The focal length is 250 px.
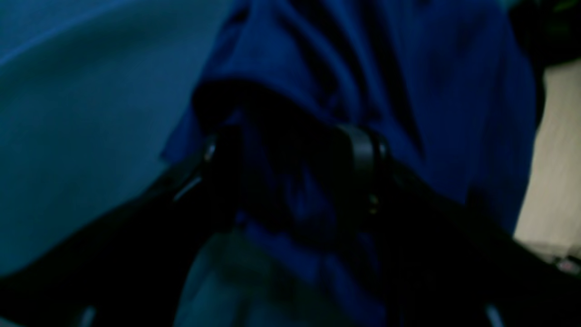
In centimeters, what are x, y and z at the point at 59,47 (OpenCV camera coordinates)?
(-15.3, -7.7, 15.7)

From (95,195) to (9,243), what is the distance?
59mm

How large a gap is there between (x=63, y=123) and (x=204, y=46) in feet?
0.34

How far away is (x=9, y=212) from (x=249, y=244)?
15.4cm

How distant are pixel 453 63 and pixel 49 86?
27.6cm

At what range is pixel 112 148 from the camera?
162 millimetres

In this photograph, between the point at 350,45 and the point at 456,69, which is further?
the point at 456,69

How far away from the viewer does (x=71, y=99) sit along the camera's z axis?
158 millimetres

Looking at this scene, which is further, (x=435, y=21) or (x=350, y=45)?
(x=435, y=21)

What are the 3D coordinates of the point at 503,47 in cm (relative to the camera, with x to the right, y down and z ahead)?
(15.0, -8.5, 17.5)

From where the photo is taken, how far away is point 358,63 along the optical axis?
5.06 inches

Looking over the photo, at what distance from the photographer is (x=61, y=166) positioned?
0.16 m

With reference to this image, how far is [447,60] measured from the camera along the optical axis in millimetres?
181

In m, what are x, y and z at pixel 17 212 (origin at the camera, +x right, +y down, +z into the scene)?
(-0.177, 0.030, 0.153)

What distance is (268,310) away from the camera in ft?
0.57

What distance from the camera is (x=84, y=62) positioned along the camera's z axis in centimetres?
15.9

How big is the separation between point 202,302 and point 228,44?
179 millimetres

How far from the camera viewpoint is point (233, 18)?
17.1cm

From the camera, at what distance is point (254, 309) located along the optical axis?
0.17 meters

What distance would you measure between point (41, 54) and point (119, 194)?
4.02 inches
